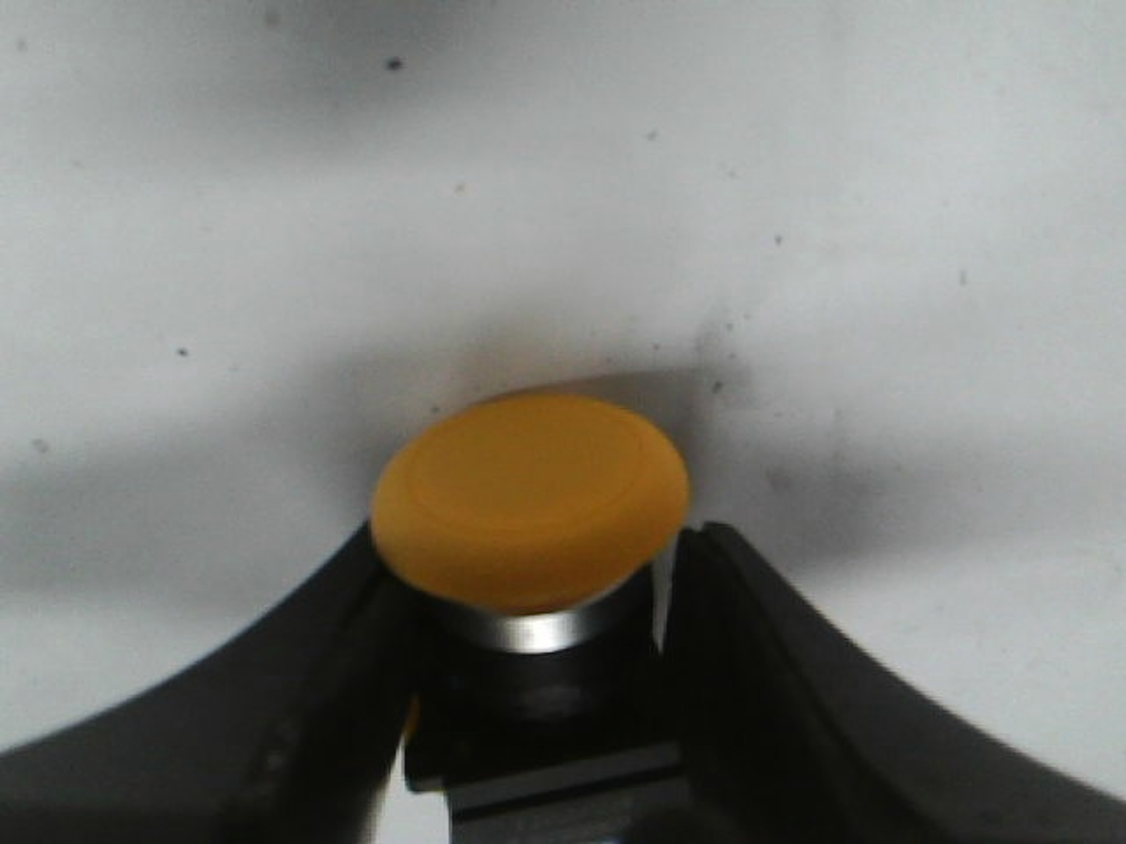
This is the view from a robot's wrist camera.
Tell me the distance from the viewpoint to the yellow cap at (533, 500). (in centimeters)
10.2
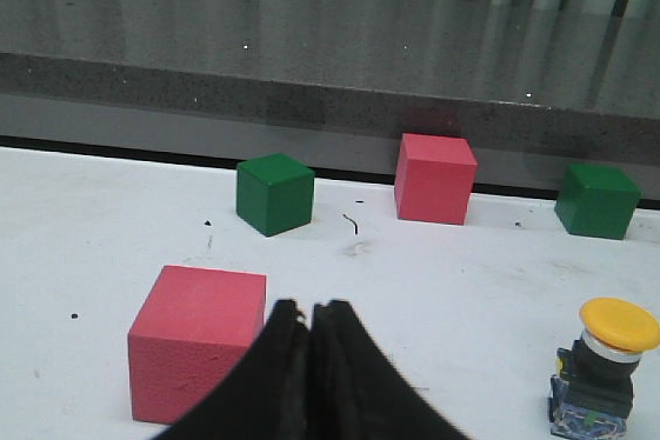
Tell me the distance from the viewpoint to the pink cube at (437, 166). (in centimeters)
49.3
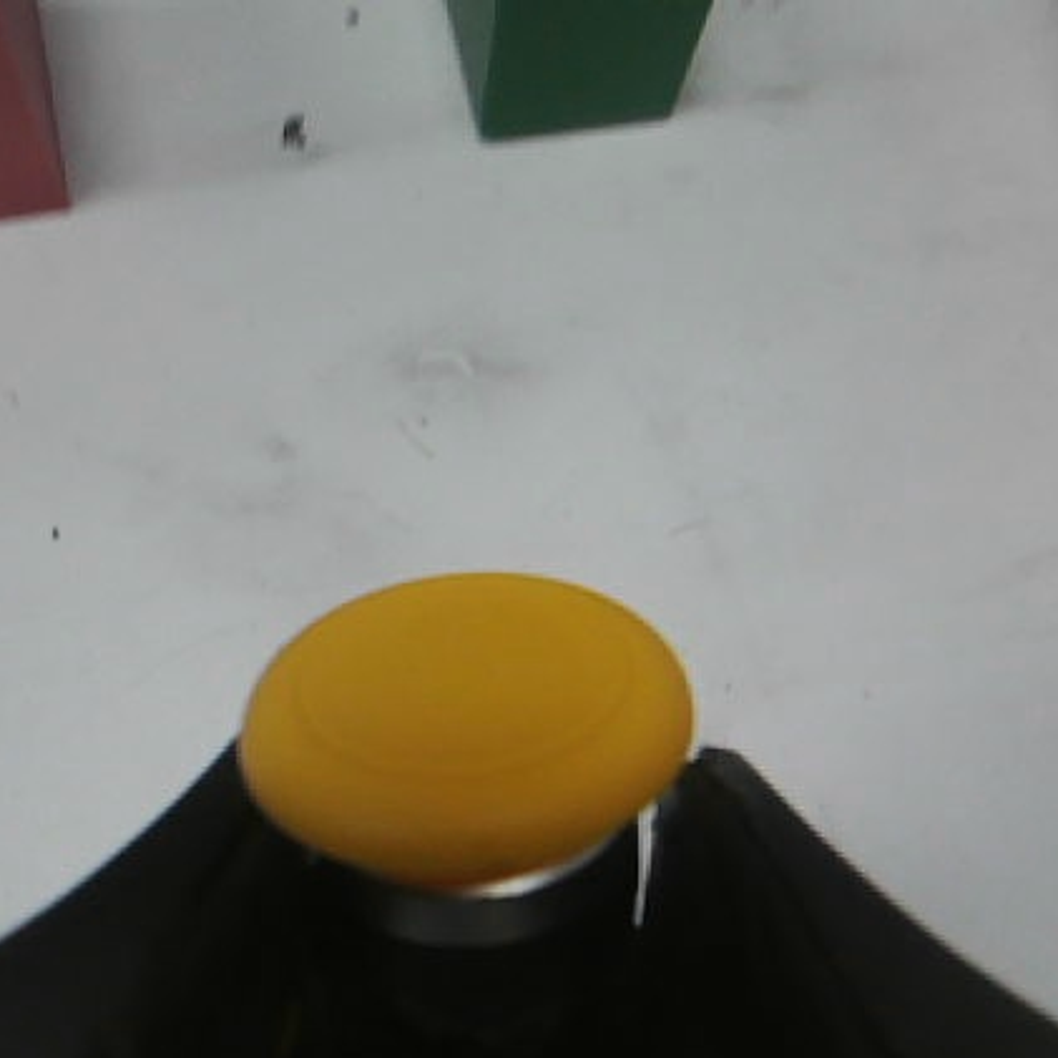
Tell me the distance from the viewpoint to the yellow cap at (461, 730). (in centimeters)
10.3
